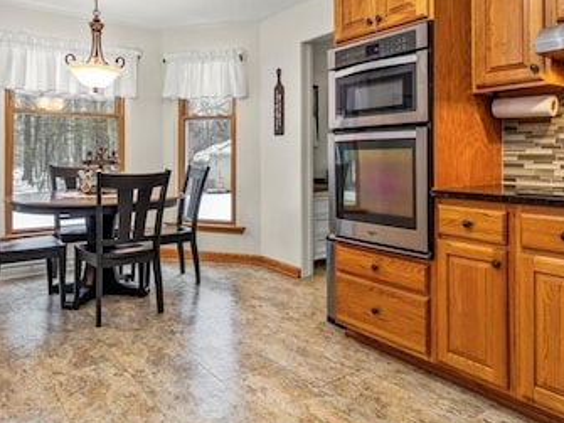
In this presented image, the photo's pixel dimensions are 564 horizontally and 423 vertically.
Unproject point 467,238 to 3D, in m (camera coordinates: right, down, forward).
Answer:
(0.86, 0.12, 2.21)

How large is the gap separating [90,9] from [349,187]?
334 cm

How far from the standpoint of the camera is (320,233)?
191 inches

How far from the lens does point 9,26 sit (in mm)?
4510

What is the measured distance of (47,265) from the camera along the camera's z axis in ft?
13.6

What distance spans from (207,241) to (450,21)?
363cm

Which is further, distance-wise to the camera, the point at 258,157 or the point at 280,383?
the point at 258,157

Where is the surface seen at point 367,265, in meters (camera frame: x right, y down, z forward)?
(0.49, 0.29, 2.77)

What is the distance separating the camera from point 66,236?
156 inches

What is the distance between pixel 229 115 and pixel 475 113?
309 cm

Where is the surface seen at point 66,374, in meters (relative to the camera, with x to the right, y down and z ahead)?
(-1.08, 0.81, 2.70)

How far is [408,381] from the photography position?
2463 millimetres

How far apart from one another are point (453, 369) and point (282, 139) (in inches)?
112

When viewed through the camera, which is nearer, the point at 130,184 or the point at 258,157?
the point at 130,184

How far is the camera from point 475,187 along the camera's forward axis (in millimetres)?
2400

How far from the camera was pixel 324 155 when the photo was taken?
5.22 meters

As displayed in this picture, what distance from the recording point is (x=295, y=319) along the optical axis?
3413mm

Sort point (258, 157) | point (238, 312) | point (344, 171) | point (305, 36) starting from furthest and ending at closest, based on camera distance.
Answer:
point (258, 157) > point (305, 36) > point (238, 312) > point (344, 171)

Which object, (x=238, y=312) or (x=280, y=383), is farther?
(x=238, y=312)

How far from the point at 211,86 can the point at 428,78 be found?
315 centimetres

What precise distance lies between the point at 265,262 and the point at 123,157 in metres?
1.85

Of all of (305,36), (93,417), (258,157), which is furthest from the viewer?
(258,157)

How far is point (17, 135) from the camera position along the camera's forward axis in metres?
4.70
